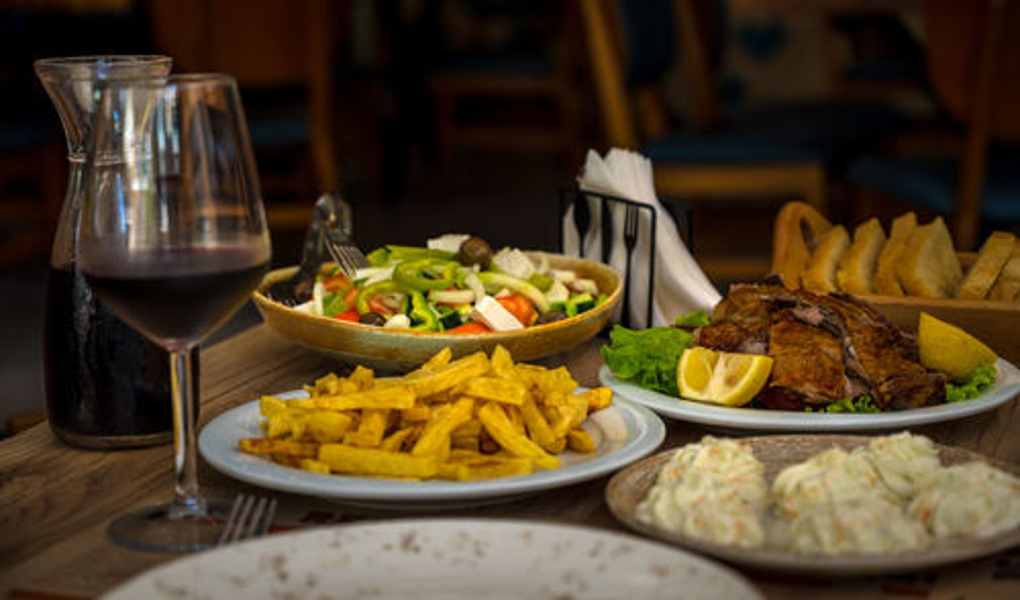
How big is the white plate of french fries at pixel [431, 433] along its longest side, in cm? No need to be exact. approximately 24 cm
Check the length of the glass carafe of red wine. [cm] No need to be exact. approximately 22 cm
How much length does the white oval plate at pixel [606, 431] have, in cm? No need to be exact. approximately 23 cm
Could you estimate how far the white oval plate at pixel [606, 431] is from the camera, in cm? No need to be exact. approximately 106 cm
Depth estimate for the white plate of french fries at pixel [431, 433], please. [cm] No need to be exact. approximately 98 cm
